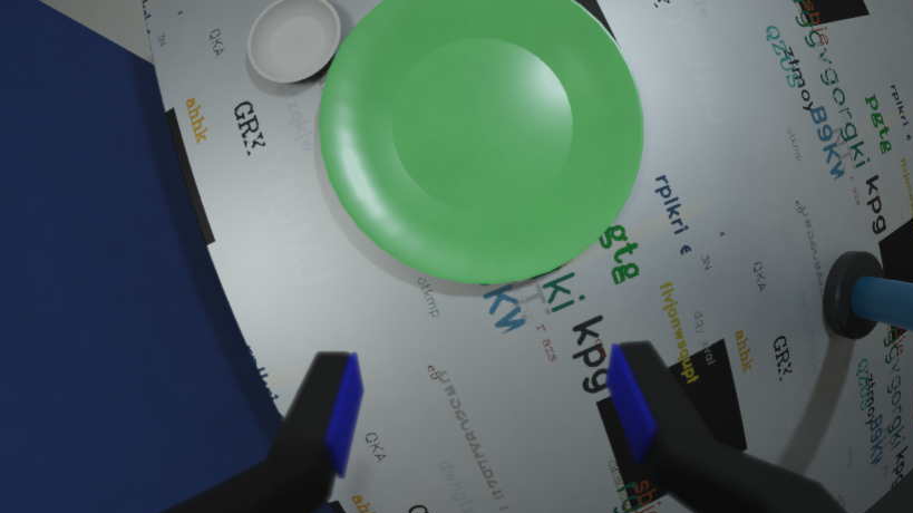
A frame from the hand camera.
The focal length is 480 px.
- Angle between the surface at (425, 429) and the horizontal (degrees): 0
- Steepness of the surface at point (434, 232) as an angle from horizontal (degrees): 26
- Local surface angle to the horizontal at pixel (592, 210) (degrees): 26
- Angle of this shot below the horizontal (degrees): 87
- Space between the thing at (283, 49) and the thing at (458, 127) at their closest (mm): 10
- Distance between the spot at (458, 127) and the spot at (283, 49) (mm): 157
